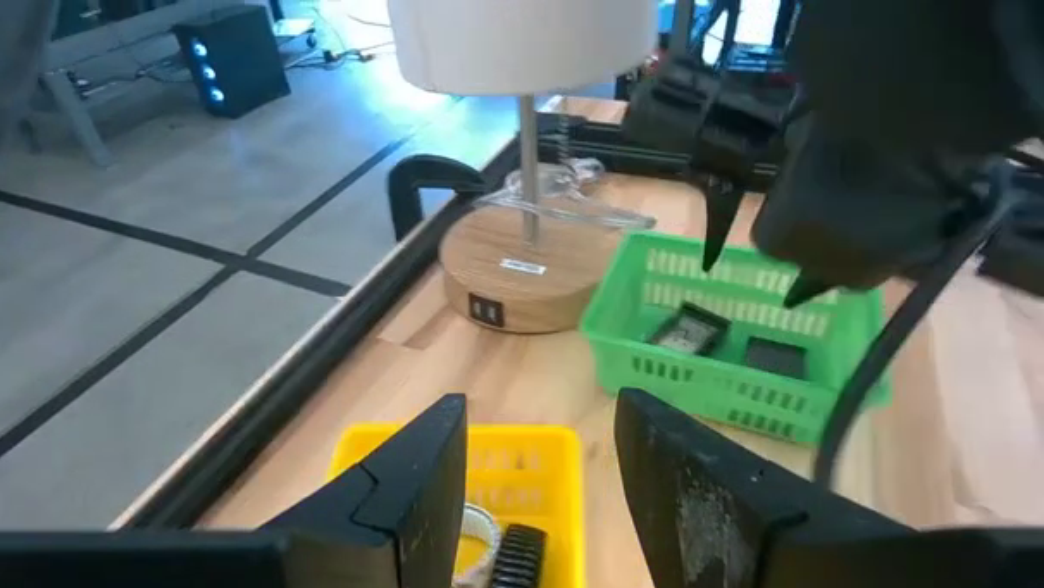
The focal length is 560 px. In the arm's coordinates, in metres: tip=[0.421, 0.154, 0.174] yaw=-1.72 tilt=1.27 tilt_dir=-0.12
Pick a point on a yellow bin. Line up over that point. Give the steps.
Yellow bin: pixel (524, 483)
Going straight down, the gripper lands: below the image
Error right in the image ≈ -0.010 m
Error up in the image ≈ 0.094 m
Image right, in the arm's axes = (cos(yaw), sin(yaw)) = (cos(-1.72), sin(-1.72)) = (-0.149, -0.989)
Image up, in the arm's axes = (-sin(yaw), cos(yaw)) = (0.989, -0.149)
Move = error right × image right + error up × image up = -0.010 × (-0.149, -0.989) + 0.094 × (0.989, -0.149) = (0.094, -0.004) m
Target = tip + move = (0.421, 0.154) + (0.094, -0.004) = (0.515, 0.150) m
Distance to move = √(0.094² + (-0.004)²) = 0.094 m
Lined up already (within 0.02 m)? 0.094 ≥ 0.02, so no
